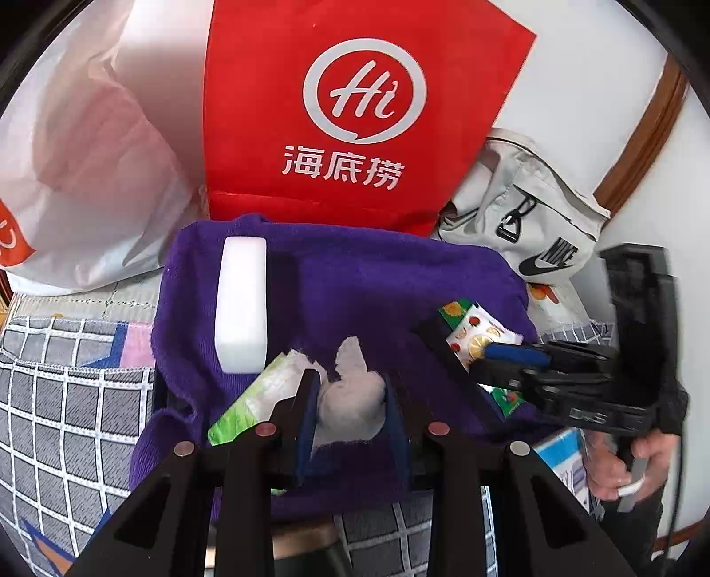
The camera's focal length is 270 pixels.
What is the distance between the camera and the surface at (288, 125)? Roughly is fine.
16cm

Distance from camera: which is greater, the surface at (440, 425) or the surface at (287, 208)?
the surface at (287, 208)

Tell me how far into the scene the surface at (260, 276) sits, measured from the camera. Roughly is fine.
16cm

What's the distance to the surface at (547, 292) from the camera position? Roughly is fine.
37cm

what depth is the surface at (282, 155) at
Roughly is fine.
18cm

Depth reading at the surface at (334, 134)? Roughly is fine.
17cm

